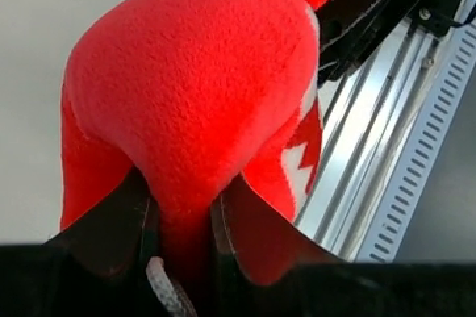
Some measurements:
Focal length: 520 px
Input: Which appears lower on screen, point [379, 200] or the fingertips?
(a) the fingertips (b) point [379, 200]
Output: (b) point [379, 200]
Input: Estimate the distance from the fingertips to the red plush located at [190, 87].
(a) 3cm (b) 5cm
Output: (b) 5cm
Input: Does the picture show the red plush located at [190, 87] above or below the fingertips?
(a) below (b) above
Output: (b) above
